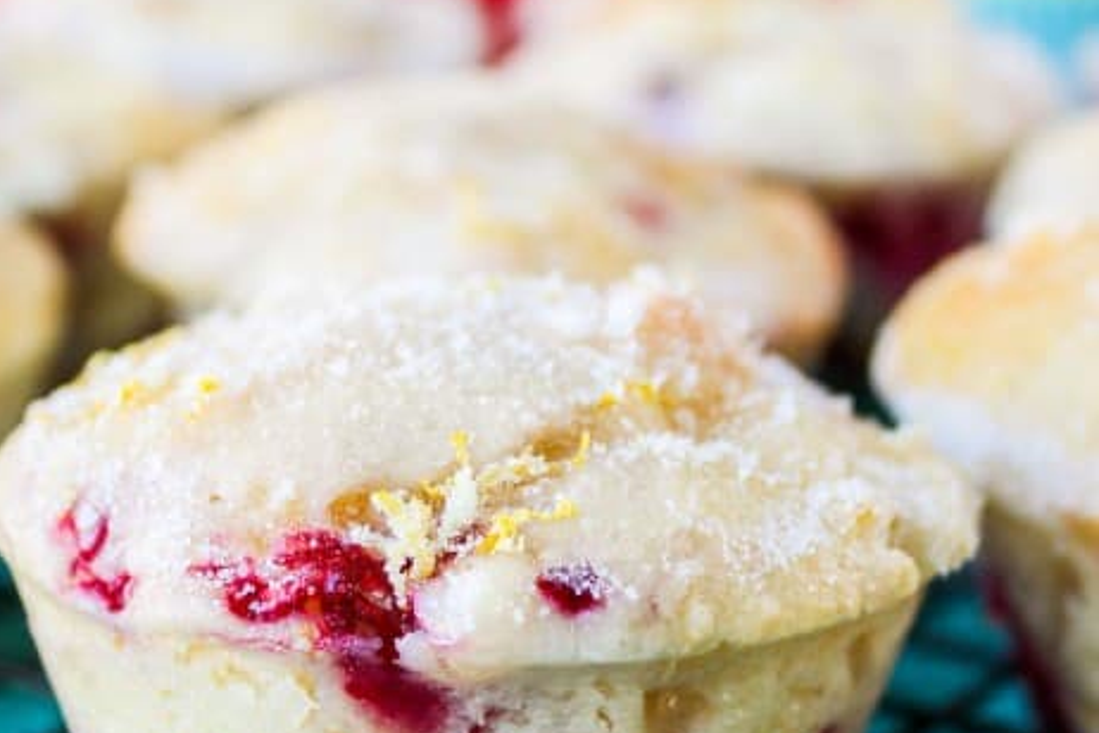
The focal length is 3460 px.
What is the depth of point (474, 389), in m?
0.279
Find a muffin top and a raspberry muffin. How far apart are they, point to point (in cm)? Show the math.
Muffin top: pixel (469, 481), depth ~ 26.8 cm
Raspberry muffin: pixel (469, 612), depth ~ 25.8 cm
Gap across the image ~ 0.9 cm
Depth gap = 26.8 - 25.8 = 1.0 cm
Distance = sqrt(gap across the image**2 + depth gap**2) = sqrt(0.9**2 + 1.0**2) = 1.3 cm
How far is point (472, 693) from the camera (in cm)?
26.4
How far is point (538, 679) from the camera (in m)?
0.262
